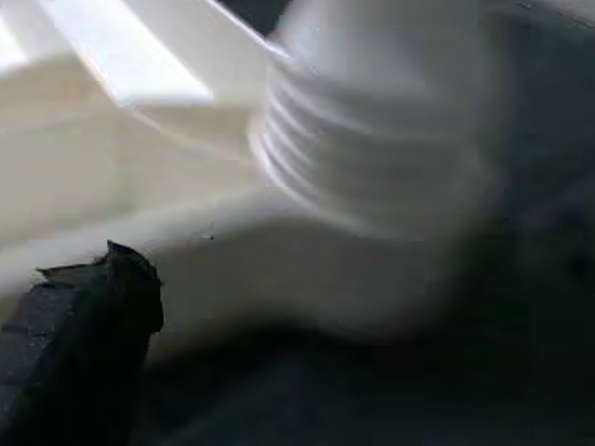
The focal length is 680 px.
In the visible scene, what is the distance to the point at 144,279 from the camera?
0.316 feet

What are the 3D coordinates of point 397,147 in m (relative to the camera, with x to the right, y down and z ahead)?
(0.021, -0.016, 0.140)

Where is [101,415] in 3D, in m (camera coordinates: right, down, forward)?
(-0.023, 0.023, 0.081)

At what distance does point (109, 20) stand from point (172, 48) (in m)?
0.056

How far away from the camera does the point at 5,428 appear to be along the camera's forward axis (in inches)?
2.45

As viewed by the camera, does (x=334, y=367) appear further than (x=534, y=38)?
No

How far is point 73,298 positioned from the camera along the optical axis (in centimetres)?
7.9

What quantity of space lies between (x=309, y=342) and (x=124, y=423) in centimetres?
7.7

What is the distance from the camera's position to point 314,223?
15.0cm

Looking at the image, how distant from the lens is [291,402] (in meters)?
0.153

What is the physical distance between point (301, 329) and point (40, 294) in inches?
3.60

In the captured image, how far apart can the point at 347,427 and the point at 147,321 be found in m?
0.067

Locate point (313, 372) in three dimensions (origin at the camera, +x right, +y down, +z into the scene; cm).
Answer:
(0.4, 3.5, 15.8)

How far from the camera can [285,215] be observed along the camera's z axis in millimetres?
149

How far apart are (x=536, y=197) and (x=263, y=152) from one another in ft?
0.395

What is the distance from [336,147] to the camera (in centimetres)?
14.2

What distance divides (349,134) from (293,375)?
5.8 cm

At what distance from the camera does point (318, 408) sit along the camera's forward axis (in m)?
0.151

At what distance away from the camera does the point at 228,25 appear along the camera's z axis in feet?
0.721
